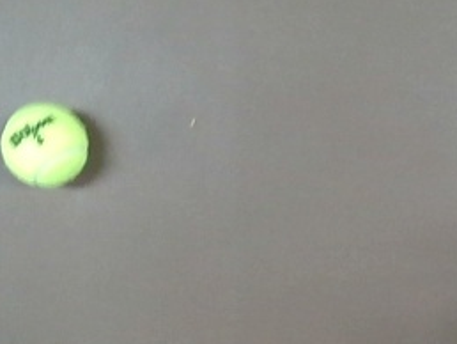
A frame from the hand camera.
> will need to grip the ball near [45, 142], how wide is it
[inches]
~2.7 inches
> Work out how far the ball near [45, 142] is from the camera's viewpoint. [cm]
~55.2 centimeters
